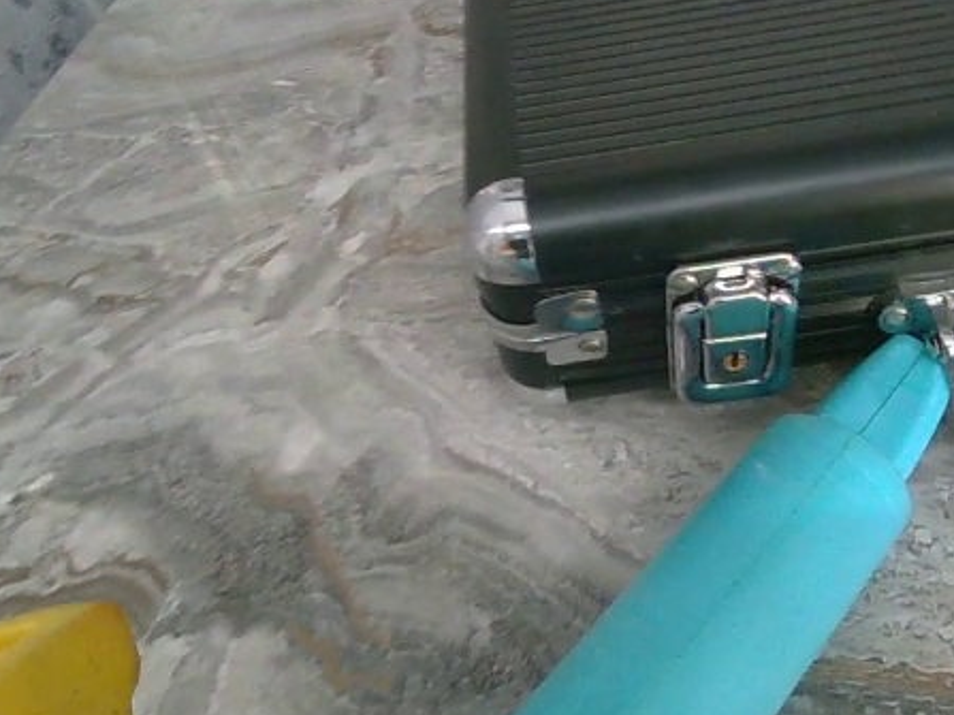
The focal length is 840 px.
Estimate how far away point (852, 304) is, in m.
0.177
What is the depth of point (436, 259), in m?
0.256
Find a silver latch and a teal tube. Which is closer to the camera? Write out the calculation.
Silver latch: pixel (735, 327), depth ≈ 17.1 cm
Teal tube: pixel (739, 609), depth ≈ 14.0 cm
Compare the depths: 14.0 < 17.1
Closer to the camera: teal tube
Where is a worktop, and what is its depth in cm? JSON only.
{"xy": [163, 246], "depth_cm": 28.3}
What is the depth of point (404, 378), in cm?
22.7
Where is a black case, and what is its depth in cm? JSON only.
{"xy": [848, 54], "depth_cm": 18.2}
